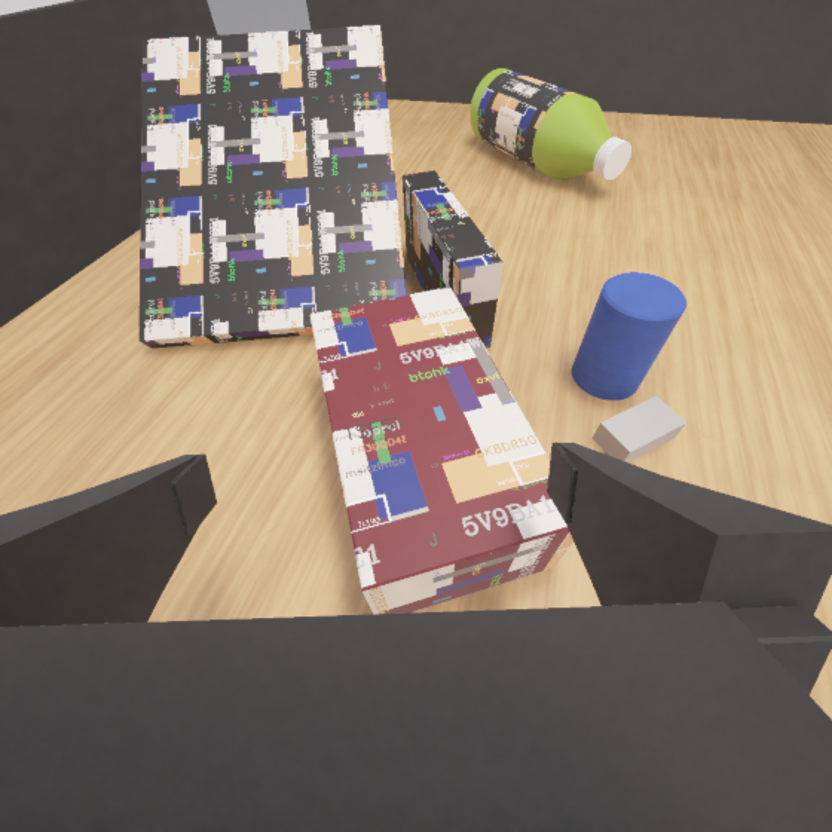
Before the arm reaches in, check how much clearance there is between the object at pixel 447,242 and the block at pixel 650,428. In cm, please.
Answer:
8.6 centimeters
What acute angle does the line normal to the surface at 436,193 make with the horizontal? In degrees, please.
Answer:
90°
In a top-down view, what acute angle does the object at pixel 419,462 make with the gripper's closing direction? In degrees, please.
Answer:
76°
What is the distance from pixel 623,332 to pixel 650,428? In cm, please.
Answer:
5.1 centimeters
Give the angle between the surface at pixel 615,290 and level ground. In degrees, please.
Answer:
1°
